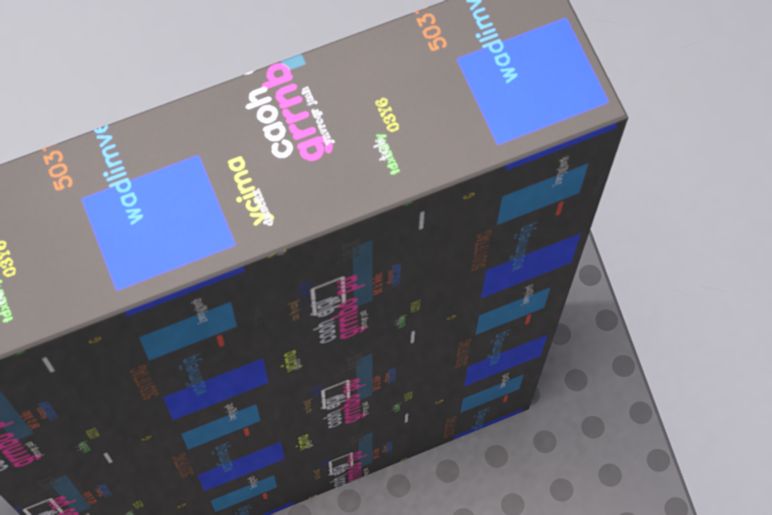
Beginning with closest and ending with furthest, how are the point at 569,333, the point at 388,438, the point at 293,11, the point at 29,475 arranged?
1. the point at 29,475
2. the point at 388,438
3. the point at 569,333
4. the point at 293,11

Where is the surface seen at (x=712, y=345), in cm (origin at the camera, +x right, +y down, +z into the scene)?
(28.5, 7.7, 147.1)

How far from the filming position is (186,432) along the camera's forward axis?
0.53 meters

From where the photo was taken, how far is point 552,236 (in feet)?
1.64

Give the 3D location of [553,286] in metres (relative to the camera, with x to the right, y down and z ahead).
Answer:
(0.055, 0.010, 0.551)

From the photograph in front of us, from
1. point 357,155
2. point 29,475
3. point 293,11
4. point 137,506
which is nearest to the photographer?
point 357,155

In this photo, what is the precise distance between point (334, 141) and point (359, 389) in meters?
0.16

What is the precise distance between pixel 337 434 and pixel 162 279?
0.21 m

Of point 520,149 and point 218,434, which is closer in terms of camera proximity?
point 520,149

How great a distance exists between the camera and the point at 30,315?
41.3cm

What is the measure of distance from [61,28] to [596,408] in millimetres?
985

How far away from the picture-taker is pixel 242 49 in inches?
61.62

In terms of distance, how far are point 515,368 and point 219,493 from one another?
120 mm

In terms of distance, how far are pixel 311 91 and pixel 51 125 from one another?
1.14 m

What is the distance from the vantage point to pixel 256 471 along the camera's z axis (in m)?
0.62

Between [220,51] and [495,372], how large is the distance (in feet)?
3.23

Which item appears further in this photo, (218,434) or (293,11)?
(293,11)

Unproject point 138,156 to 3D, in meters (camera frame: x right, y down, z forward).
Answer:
(-0.063, -0.026, 0.428)

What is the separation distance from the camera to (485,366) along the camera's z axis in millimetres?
612

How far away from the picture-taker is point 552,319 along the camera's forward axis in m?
0.59

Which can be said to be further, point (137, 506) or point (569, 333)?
point (569, 333)

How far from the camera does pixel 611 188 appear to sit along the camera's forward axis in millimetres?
1520

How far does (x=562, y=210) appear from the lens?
1.580 ft
